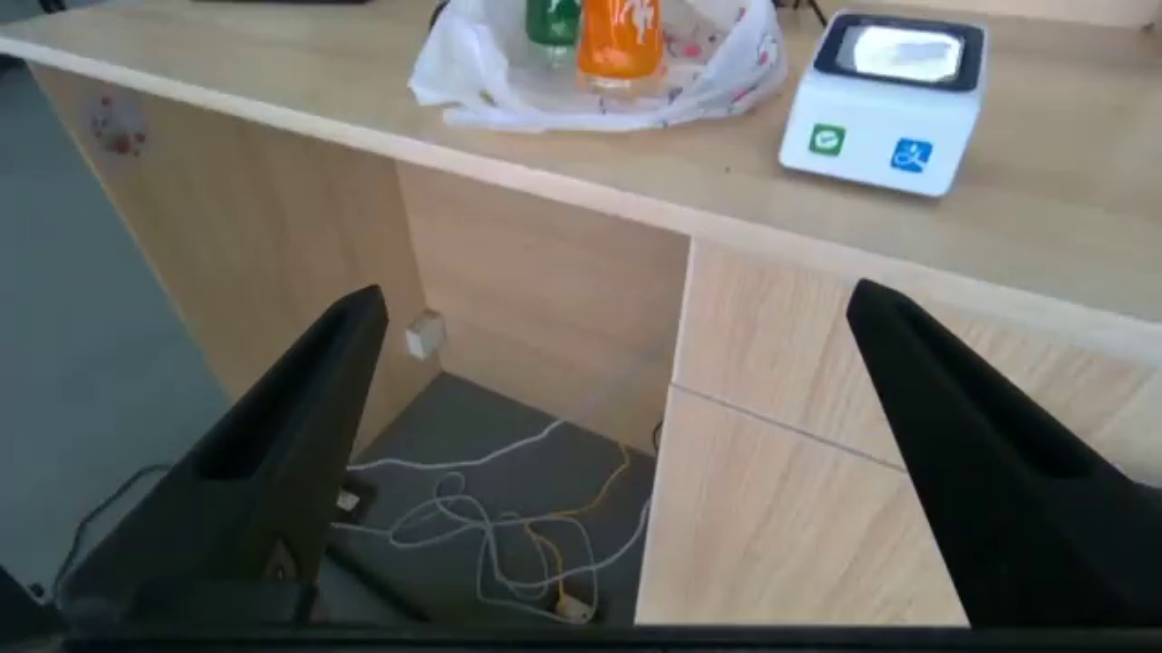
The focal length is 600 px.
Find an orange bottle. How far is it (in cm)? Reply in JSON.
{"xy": [620, 48], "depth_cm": 41.8}
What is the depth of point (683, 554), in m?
0.563
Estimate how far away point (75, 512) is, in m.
1.242
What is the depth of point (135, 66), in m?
0.546
